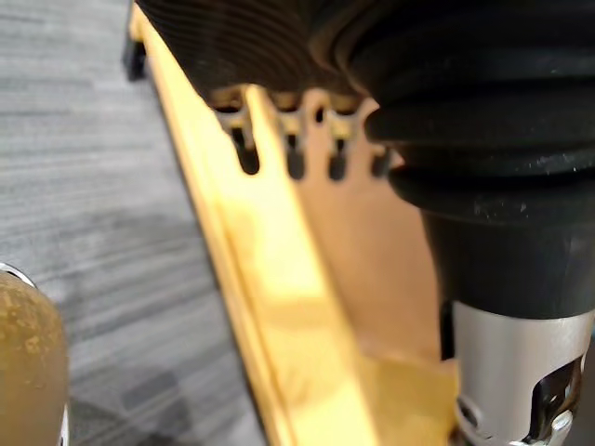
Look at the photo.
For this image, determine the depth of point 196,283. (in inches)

21.4 inches.

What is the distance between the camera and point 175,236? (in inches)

21.2 inches.

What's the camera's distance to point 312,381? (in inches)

16.3 inches.

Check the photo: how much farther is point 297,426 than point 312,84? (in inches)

11.5 inches.

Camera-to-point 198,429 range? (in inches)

19.5 inches.

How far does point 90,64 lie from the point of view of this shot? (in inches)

20.5 inches.

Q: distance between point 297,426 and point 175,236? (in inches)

15.1 inches.

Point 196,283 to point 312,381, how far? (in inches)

11.1 inches.

